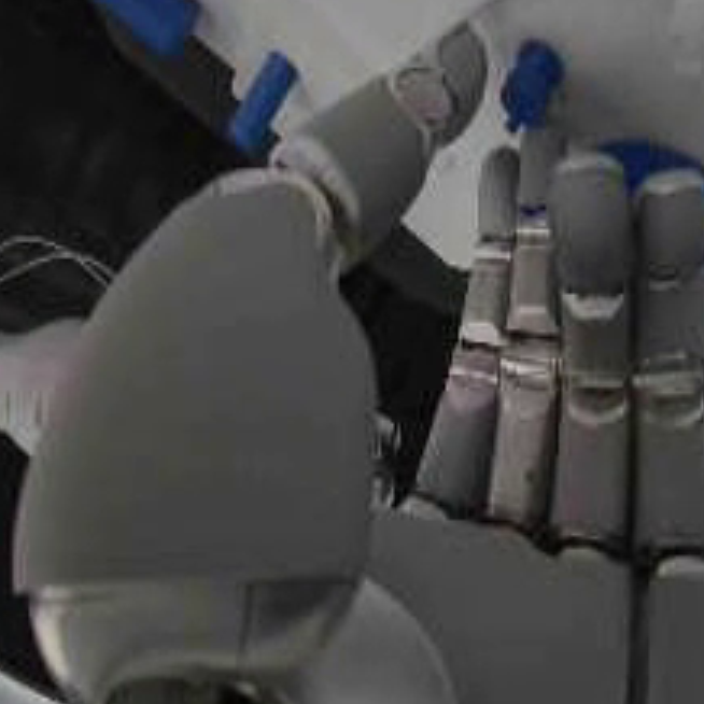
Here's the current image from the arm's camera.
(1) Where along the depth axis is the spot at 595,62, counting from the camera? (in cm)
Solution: 8.8 centimetres.
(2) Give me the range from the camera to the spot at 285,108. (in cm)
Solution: 22.8 centimetres.
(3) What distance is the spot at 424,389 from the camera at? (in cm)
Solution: 97.4 centimetres.
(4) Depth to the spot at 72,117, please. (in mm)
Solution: 630 millimetres.
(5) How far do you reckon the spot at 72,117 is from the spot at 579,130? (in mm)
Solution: 806 millimetres.
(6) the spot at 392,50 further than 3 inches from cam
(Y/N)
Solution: Y.
